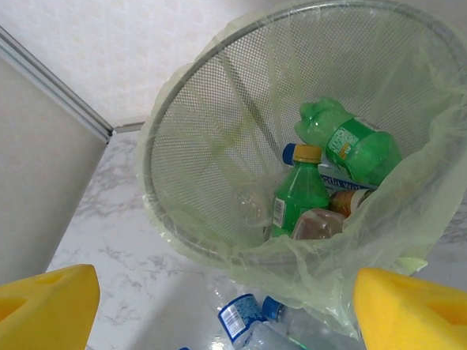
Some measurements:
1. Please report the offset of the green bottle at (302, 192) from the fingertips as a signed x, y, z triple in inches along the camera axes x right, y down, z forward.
3.3, -0.2, 9.7
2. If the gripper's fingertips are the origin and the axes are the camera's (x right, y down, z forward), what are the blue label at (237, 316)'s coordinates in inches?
0.6, 6.4, 12.0
